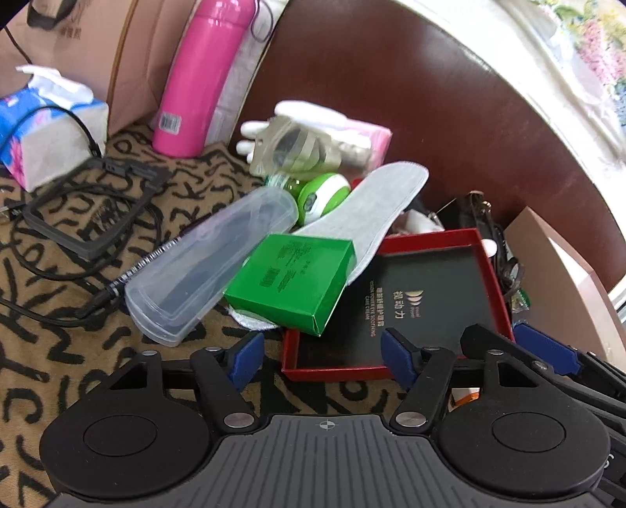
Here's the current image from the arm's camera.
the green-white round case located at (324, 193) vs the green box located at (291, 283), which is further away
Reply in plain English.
Depth comparison of the green-white round case located at (324, 193) and the green box located at (291, 283): the farther is the green-white round case.
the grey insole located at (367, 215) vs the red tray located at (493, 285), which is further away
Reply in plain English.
Depth comparison of the grey insole located at (367, 215) and the red tray located at (493, 285): the farther is the grey insole.
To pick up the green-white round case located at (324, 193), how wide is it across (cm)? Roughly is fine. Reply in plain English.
To fit around the green-white round case located at (324, 193), the fingers should spread 3 cm.
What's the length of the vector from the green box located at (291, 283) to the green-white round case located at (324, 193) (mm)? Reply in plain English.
The green-white round case located at (324, 193) lies at a distance from the green box located at (291, 283) of about 109 mm.
